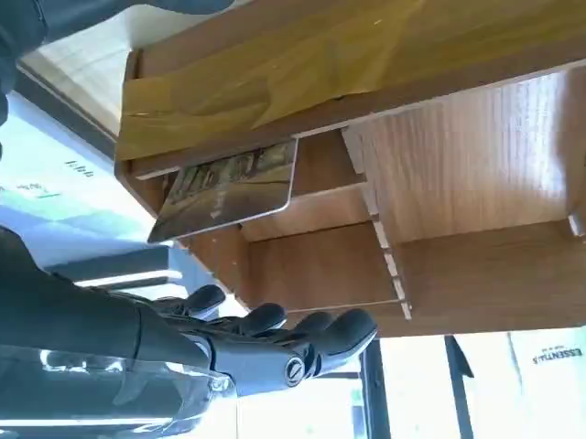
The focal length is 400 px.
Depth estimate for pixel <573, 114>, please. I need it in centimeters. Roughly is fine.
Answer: About 19 cm.
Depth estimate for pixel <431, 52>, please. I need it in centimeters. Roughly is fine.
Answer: About 14 cm.
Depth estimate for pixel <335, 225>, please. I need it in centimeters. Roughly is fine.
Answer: About 26 cm.
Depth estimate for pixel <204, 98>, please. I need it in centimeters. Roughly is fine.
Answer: About 17 cm.
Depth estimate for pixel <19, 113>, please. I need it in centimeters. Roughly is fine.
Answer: About 19 cm.
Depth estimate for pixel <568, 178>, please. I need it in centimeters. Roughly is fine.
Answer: About 22 cm.
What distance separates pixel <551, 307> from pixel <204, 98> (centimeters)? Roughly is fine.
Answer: About 22 cm.
